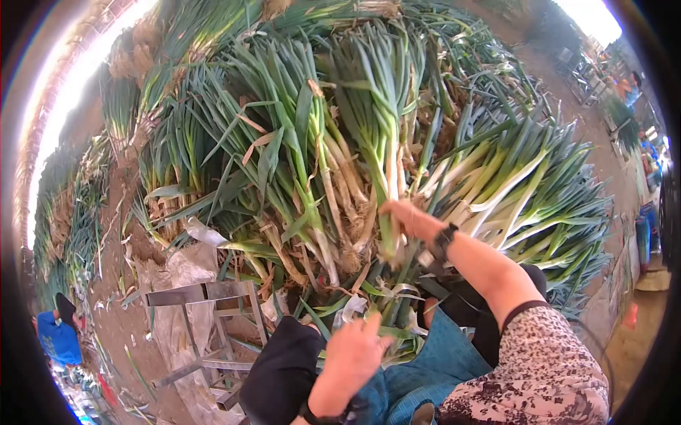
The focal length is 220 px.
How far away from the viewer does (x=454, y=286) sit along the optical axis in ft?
2.019

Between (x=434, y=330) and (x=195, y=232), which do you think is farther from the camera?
(x=195, y=232)

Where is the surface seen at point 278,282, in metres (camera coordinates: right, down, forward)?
(-0.226, 0.219, 0.696)

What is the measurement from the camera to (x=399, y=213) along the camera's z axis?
0.454m

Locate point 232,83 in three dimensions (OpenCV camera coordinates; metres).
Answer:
(-0.440, -0.531, 0.653)

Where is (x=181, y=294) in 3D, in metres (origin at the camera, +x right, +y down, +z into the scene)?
(-0.562, 0.263, 0.559)

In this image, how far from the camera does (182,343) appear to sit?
26.21 inches

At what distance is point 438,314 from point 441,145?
2.159 ft

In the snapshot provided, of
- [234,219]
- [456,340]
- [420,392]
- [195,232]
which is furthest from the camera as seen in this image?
[234,219]

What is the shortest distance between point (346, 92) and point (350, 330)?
2.442ft

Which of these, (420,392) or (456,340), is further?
(456,340)

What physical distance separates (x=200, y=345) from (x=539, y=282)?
42.71 inches

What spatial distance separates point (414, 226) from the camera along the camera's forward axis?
43.0 centimetres

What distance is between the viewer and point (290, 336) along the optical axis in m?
0.480

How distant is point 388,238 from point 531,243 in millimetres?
623

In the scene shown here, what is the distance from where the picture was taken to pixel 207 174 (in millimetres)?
777

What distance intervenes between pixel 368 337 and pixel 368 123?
1.976ft

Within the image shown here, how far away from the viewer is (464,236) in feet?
1.116

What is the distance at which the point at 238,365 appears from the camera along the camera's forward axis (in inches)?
18.95

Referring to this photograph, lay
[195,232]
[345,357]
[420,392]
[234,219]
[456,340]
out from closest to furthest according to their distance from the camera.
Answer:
[345,357], [420,392], [456,340], [195,232], [234,219]

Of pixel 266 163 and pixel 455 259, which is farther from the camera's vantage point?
pixel 266 163

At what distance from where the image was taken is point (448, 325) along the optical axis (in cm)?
44.7

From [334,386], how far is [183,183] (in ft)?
2.771
